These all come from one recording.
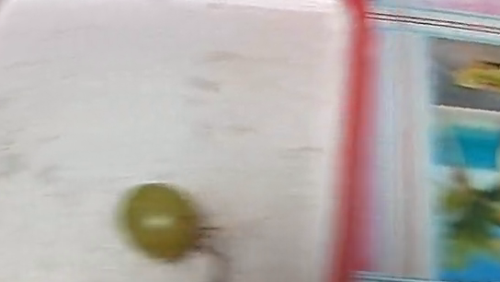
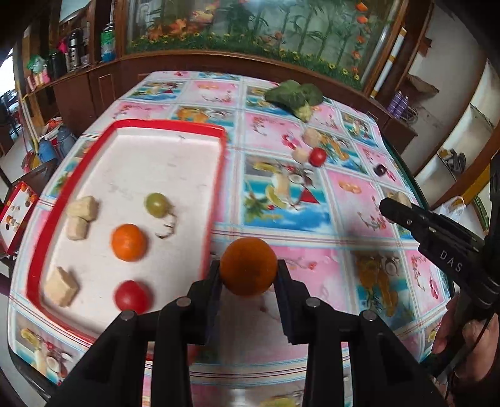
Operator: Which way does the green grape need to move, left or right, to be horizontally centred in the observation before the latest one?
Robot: Right.
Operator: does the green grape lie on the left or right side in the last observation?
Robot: Left.
